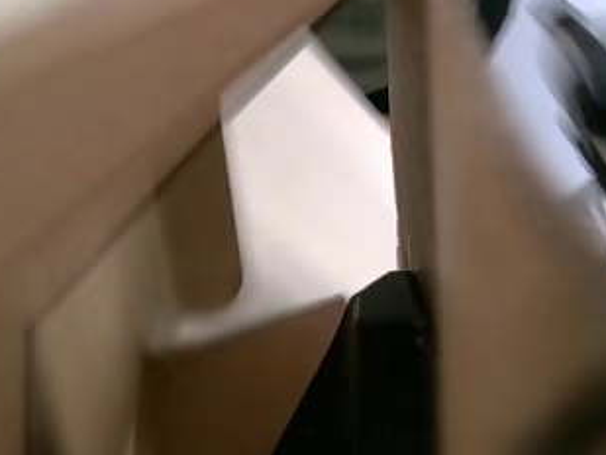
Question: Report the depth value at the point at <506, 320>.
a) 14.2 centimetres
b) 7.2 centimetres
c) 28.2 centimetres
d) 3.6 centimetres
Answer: b

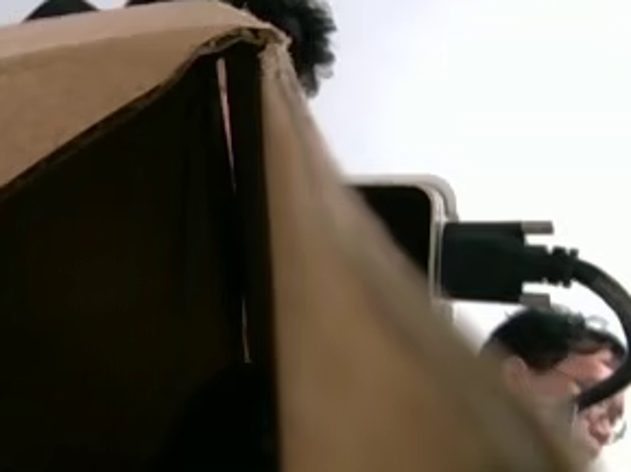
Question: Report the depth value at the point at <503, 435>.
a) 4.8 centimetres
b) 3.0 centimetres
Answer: a

